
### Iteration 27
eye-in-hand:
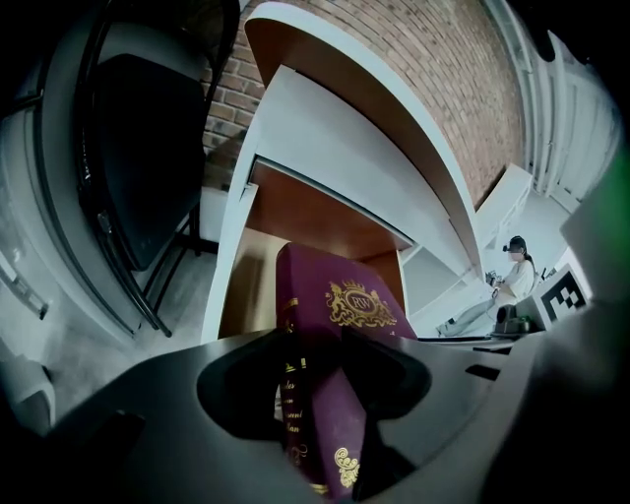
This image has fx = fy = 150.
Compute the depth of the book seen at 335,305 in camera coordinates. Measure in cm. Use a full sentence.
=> In camera coordinates, the book seen at 335,305 has a depth of 12.0 centimeters.
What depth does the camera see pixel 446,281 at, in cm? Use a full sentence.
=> Pixel 446,281 lies at roughly 43.9 centimeters from the camera.
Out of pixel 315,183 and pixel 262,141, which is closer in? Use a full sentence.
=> Comparing pixel 315,183 and pixel 262,141, the smaller distance from the camera belongs to pixel 262,141.
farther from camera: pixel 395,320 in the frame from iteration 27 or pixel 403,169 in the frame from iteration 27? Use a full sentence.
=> Out of pixel 395,320 in the frame from iteration 27 and pixel 403,169 in the frame from iteration 27, the one further from the camera is pixel 395,320 in the frame from iteration 27.
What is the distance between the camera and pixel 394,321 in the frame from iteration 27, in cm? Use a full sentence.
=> The camera depth at pixel 394,321 in the frame from iteration 27 is 14.9 centimeters.

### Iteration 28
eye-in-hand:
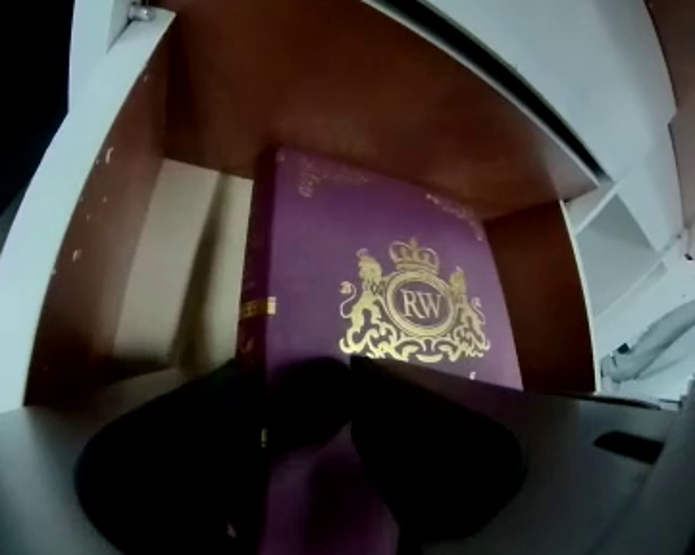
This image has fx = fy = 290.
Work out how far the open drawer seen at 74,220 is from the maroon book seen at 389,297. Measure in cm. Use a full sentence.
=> The direct distance between the open drawer seen at 74,220 and the maroon book seen at 389,297 works out to 11.7 centimeters.
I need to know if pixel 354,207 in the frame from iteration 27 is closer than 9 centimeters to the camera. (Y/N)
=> N
